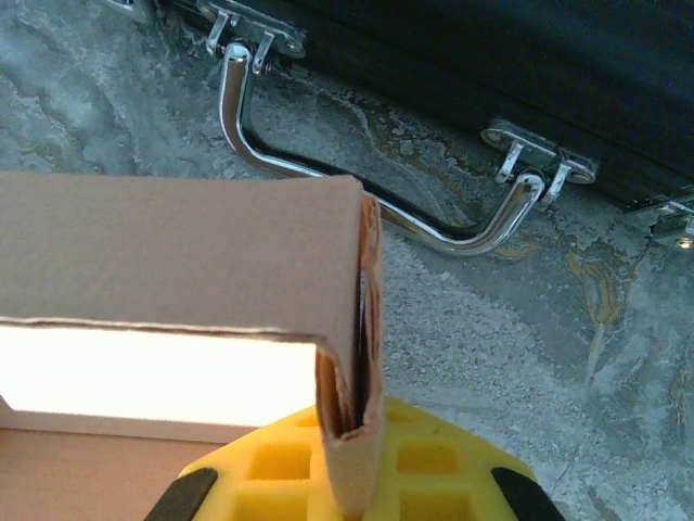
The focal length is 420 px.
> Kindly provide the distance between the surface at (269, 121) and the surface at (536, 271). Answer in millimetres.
111 millimetres.
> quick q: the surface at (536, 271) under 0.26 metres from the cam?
Yes.
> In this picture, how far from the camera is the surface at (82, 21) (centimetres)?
15.7 centimetres.
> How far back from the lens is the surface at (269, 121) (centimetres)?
15.5 centimetres.
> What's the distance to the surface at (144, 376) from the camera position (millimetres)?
112 millimetres.
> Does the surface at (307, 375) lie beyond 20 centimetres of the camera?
No.
